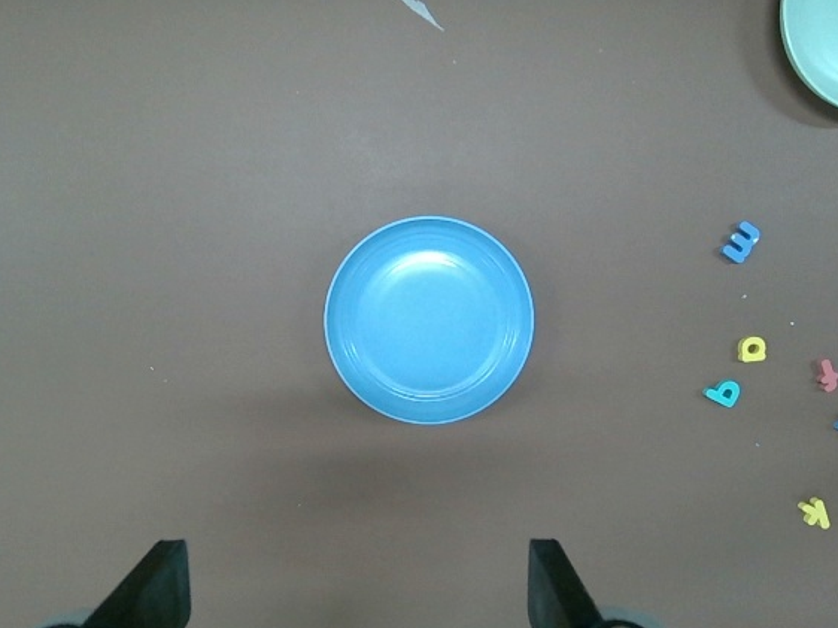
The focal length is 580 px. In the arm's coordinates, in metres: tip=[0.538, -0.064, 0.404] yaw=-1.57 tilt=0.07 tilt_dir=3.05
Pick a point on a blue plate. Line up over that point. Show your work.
Blue plate: pixel (430, 312)
Where the gripper would land: (389, 333)
Gap right in the picture ≈ 0.040 m
Gap up in the picture ≈ 0.020 m
Picture right, in the arm's axes = (cos(yaw), sin(yaw)) = (cos(-1.57), sin(-1.57)) = (0.001, -1.000)
Picture up, in the arm's axes = (-sin(yaw), cos(yaw)) = (1.000, 0.001)
Move = gap right × picture right + gap up × picture up = 0.040 × (0.001, -1.000) + 0.020 × (1.000, 0.001) = (0.020, -0.040) m
Target = tip + move = (0.538, -0.064) + (0.020, -0.040) = (0.558, -0.104) m
Length of the move = √(0.020² + (-0.040)²) = 0.045 m
Already lined up (within 0.02 m)? 0.045 ≥ 0.02, so no
